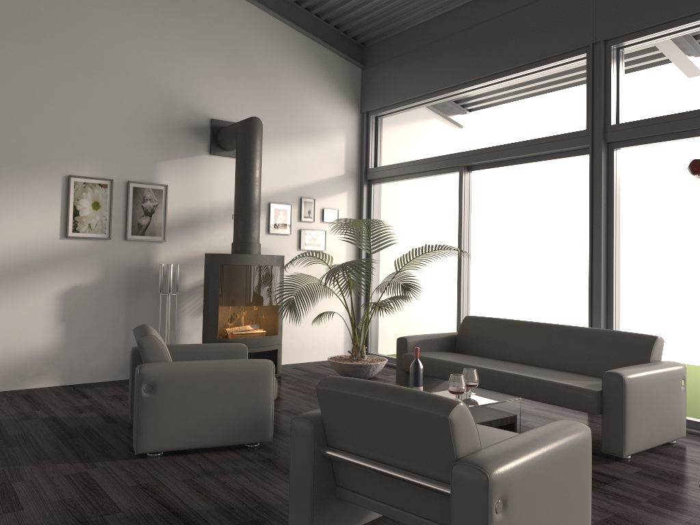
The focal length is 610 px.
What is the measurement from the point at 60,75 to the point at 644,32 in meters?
5.05

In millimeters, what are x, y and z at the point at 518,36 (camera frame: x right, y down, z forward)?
(1594, -1916, 5732)

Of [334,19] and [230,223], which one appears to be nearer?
[230,223]

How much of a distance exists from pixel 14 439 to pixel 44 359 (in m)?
1.69

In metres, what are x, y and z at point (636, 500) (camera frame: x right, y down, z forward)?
(1.45, 1.32, 3.08)

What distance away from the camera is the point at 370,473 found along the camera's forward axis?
2340mm

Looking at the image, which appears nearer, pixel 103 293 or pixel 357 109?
pixel 103 293

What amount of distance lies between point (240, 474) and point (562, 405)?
2080 mm

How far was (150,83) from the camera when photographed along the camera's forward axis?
6058 mm

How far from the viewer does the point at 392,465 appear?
2246 mm

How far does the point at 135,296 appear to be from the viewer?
5931 mm

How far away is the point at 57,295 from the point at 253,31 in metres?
3.48

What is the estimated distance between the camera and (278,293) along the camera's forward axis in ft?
18.9

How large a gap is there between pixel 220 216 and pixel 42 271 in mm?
1810

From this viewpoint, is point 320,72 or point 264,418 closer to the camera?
point 264,418

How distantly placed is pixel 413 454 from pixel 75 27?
5242mm

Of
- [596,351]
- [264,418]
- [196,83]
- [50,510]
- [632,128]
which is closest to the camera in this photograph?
[50,510]

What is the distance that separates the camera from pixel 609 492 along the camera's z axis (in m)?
3.17

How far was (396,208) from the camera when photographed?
8.00 m

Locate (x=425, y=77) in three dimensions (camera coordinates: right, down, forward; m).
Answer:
(0.84, -1.79, 6.73)

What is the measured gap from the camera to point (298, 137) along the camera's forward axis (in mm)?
7098

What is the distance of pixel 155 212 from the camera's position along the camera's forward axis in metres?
6.05

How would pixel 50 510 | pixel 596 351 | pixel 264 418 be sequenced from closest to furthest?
pixel 50 510
pixel 264 418
pixel 596 351
